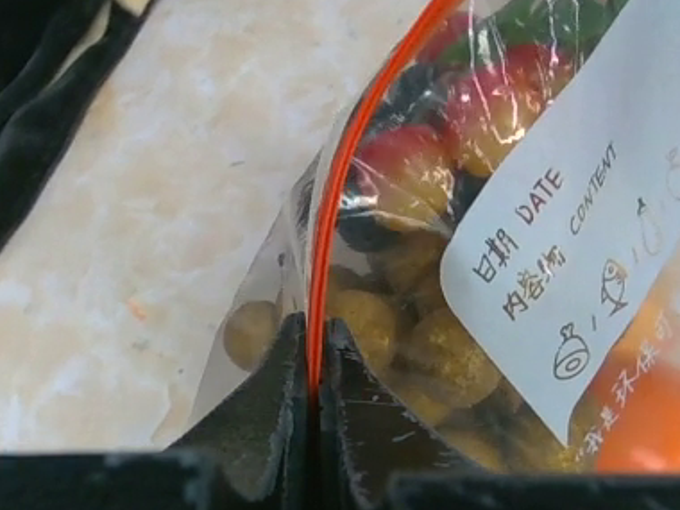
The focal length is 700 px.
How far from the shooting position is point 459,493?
34 mm

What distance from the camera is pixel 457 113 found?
0.15 m

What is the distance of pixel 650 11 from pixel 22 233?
310 mm

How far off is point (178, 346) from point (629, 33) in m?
0.24

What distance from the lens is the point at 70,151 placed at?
0.37 meters

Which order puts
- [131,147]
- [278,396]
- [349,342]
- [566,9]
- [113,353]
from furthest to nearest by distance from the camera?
[131,147] > [113,353] > [566,9] > [349,342] > [278,396]

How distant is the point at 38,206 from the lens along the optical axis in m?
0.36

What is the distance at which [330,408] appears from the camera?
0.10m

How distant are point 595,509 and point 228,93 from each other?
36.9 centimetres

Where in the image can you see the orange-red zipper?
(426, 20)

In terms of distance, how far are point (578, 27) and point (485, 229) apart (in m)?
0.05

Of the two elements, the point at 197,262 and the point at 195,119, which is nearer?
the point at 197,262

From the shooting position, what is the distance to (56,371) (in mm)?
331

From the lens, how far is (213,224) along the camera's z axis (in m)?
0.35

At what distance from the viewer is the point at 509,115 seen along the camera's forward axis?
0.15m

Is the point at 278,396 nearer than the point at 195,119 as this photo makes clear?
Yes

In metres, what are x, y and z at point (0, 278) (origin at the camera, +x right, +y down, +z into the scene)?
(-0.173, 0.012, 0.348)

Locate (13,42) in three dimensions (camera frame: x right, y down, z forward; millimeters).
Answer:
(-171, -111, 356)
